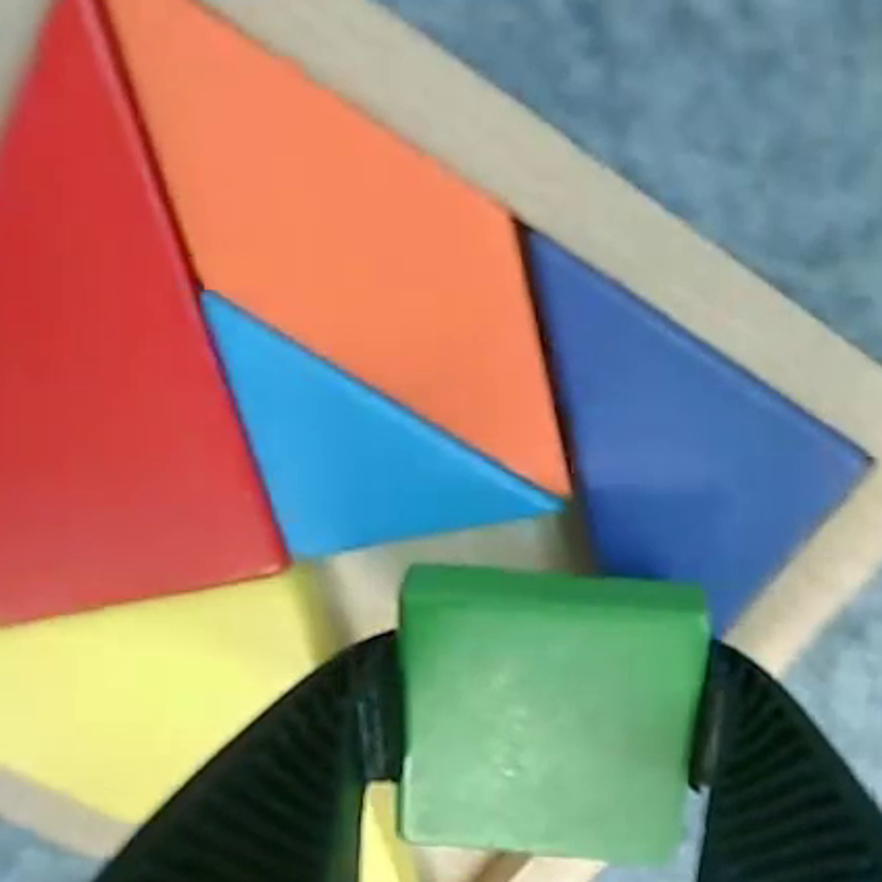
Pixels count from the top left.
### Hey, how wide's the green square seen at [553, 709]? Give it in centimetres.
approx. 3.4 cm

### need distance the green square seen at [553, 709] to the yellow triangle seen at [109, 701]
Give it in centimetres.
approx. 6.2 cm

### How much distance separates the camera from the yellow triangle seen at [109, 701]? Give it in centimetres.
approx. 12.8 cm

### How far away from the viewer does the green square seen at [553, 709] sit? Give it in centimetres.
approx. 11.0 cm

